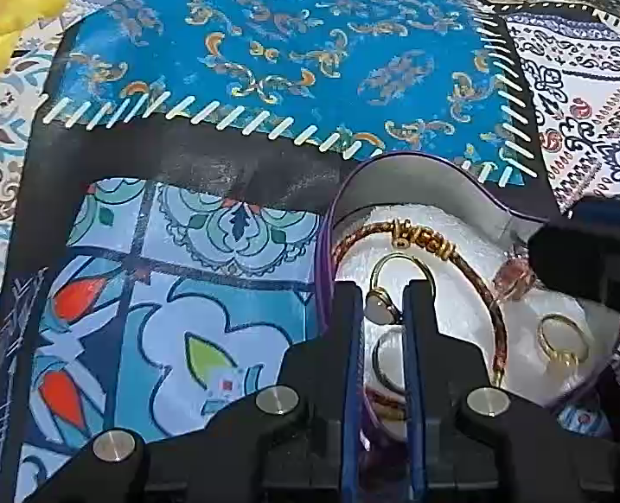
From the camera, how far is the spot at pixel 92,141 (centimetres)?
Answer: It's about 19.2 centimetres away.
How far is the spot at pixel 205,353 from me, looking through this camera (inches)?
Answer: It's roughly 6.4 inches from the lens.
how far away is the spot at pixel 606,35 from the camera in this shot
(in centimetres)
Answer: Estimated at 28.0 centimetres.
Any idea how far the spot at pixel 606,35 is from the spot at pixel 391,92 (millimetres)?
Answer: Estimated: 168 millimetres.
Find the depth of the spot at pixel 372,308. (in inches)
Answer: 5.9 inches.
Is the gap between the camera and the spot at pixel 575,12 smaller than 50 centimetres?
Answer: yep
